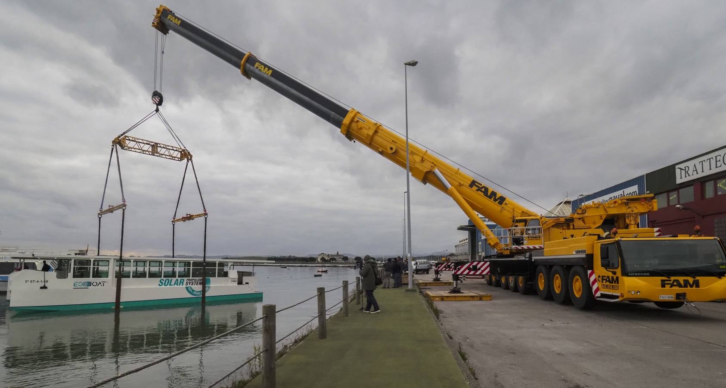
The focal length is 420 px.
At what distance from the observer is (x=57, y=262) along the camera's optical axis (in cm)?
2553

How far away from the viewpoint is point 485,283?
1138 inches

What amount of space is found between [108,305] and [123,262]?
8.88ft

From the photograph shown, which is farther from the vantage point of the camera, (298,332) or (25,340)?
(25,340)

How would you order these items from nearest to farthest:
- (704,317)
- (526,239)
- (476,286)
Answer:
(704,317)
(526,239)
(476,286)

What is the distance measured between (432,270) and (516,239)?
5645cm

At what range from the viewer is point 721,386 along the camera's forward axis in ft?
17.1

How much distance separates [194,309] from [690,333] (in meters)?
26.7

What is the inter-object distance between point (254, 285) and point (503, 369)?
102 feet

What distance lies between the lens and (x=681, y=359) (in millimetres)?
6531

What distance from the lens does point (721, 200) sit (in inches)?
758

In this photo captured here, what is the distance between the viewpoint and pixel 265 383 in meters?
4.93

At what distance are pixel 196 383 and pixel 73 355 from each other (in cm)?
707

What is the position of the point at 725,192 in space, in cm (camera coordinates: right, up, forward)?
(1648, 5, 1914)

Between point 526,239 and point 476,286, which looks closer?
point 526,239

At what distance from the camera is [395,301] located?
14406 millimetres

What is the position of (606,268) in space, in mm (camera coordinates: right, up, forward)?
(6368, -1946, 11039)

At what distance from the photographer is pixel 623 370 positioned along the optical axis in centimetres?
596

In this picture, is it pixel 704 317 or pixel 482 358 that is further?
pixel 704 317

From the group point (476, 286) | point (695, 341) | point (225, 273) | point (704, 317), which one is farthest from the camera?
point (225, 273)

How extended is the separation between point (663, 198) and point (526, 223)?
1215cm

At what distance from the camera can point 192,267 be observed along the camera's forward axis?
30.8 m

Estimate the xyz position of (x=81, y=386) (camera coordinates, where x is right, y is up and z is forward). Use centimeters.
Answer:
(-646, -441, 968)
